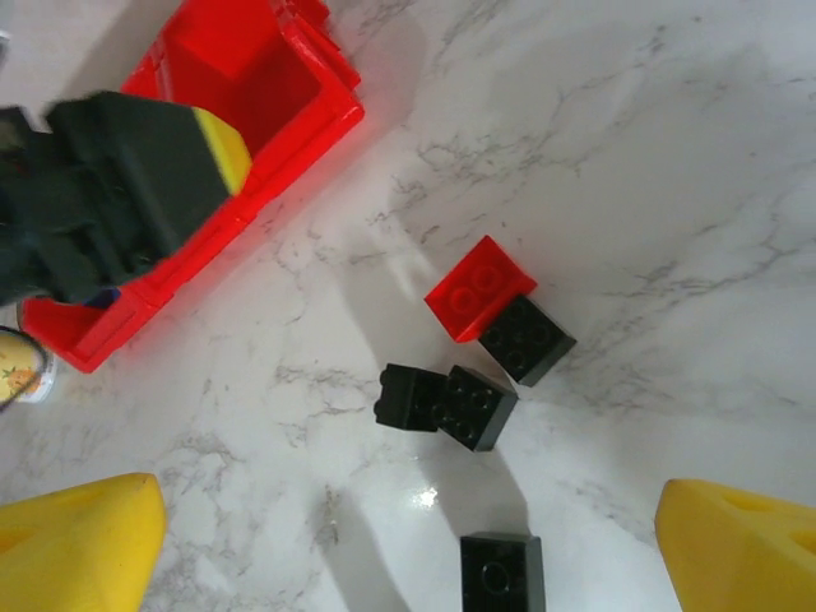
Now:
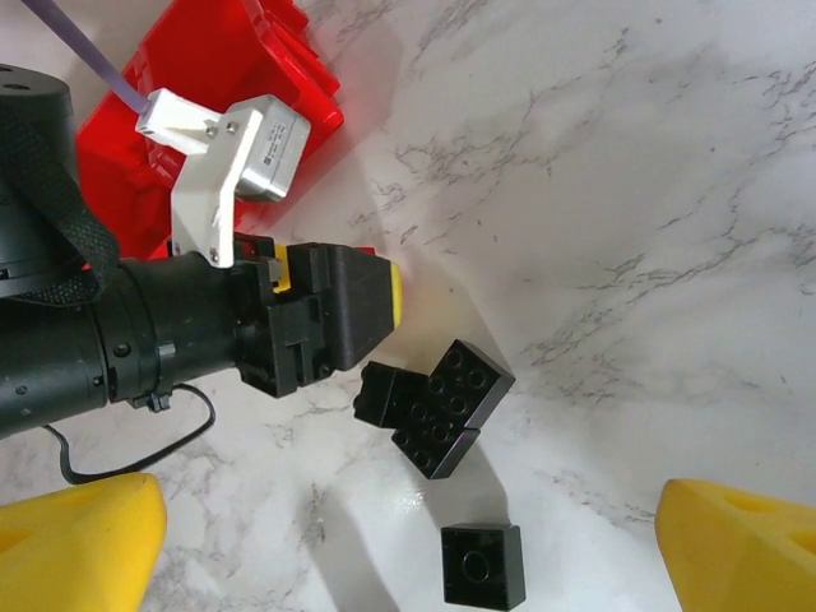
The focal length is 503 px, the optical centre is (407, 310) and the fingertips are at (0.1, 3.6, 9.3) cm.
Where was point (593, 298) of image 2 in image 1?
[622, 306]
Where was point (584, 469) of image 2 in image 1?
[609, 481]
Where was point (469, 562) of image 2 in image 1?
[489, 573]
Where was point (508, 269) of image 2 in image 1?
[532, 273]
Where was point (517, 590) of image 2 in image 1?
[537, 603]
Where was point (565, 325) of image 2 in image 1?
[591, 333]
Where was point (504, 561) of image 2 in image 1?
[525, 573]
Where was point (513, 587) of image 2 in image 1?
[533, 599]
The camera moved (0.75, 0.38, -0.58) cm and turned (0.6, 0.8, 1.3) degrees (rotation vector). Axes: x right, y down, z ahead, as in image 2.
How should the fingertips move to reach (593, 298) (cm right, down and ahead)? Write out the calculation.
Same point in image 1: (622, 306)
Lens distortion: small
With the camera's turn undone = (622, 306) rotated by (-0.6, -0.8, -1.3) degrees = (614, 307)
Shift in x = 614 − 593 = 21 px
Pixels from centre = 614 − 407 = 207 px
Depth = (focal length × move right − pixels from centre × move ahead) ÷ shift = (503 × 0.75 − 207 × (-0.58)) ÷ 21 = (377.25 − (-120.06)) ÷ 21 = 497.31 ÷ 21 = 23.7 cm
Right of the camera = (x − centre x) × depth ÷ focal length = (593 − 407) × 23.7 ÷ 503 = 8.8 cm
Down from the camera = (y − centre y) × depth ÷ focal length = (298 − 310) × 23.7 ÷ 503 = -0.6 cm
From the fingertips = (right, down, depth) − fingertips = (8.8, -0.6, 23.7) − (0.1, 3.6, 9.3) = (8.7, -4.2, 14.4) cm
Between the fingers? no
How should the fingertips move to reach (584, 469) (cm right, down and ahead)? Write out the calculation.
Same point in image 1: (609, 481)
Lens distortion: small
With the camera's turn undone = (609, 481) rotated by (-0.6, -0.8, -1.3) degrees = (605, 481)
Shift in x = 605 − 584 = 21 px
Pixels from centre = 605 − 407 = 198 px
Depth = (focal length × move right − pixels from centre × move ahead) ÷ shift = (503 × 0.75 − 198 × (-0.58)) ÷ 21 = (377.25 − (-114.84)) ÷ 21 = 492.09 ÷ 21 = 23.4 cm
Right of the camera = (x − centre x) × depth ÷ focal length = (584 − 407) × 23.4 ÷ 503 = 8.2 cm
Down from the camera = (y − centre y) × depth ÷ focal length = (469 − 310) × 23.4 ÷ 503 = 7.4 cm
From the fingertips = (right, down, depth) − fingertips = (8.2, 7.4, 23.4) − (0.1, 3.6, 9.3) = (8.1, 3.8, 14.1) cm
Between the fingers? no
